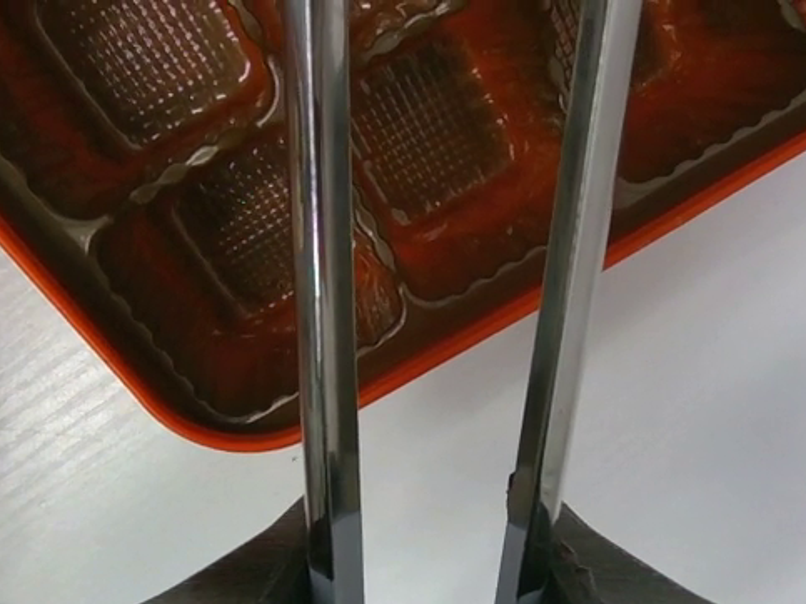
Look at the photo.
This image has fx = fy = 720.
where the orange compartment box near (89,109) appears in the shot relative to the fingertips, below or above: above
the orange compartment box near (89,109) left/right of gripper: left
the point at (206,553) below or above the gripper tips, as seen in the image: below
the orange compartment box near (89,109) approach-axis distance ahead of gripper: 6 centimetres
